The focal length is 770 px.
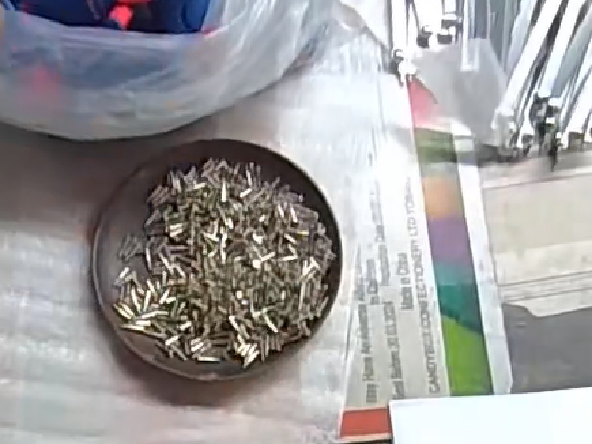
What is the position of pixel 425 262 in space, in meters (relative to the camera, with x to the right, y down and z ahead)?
(0.066, 0.020, 0.394)

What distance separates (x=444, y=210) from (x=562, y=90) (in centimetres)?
8.8

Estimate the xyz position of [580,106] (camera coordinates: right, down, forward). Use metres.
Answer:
(0.148, -0.060, 0.402)

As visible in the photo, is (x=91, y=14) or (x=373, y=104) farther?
(x=373, y=104)

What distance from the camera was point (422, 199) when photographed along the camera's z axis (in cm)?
40.3

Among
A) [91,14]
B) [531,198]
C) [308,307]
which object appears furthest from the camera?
[531,198]

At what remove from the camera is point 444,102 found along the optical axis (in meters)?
0.415

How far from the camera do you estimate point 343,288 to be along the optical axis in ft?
1.269

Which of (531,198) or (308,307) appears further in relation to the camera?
(531,198)

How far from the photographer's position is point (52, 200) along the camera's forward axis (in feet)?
1.284

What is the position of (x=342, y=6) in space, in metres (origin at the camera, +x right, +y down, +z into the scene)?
(0.026, -0.120, 0.429)

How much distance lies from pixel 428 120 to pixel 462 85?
0.026 metres

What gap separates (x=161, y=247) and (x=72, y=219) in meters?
0.048

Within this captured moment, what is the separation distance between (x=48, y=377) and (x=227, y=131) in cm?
15.3

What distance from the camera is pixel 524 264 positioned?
0.394 m

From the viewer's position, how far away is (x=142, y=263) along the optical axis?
1.239 feet

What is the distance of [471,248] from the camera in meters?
0.396

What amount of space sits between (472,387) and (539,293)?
5.9cm

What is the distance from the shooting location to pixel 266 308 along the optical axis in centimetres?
36.9

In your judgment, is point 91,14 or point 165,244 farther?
point 165,244

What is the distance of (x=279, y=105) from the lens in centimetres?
41.4

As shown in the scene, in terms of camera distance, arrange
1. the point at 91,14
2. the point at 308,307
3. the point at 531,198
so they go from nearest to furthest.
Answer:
the point at 91,14 < the point at 308,307 < the point at 531,198

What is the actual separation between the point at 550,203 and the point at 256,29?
180 millimetres
